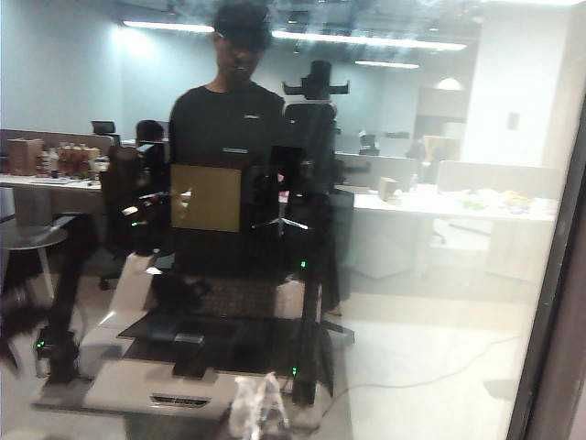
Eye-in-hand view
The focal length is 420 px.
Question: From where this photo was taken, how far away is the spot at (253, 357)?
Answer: About 1164 millimeters.

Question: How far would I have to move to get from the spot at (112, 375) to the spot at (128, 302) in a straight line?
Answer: About 346 millimeters.

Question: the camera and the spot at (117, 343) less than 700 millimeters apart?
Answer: No.

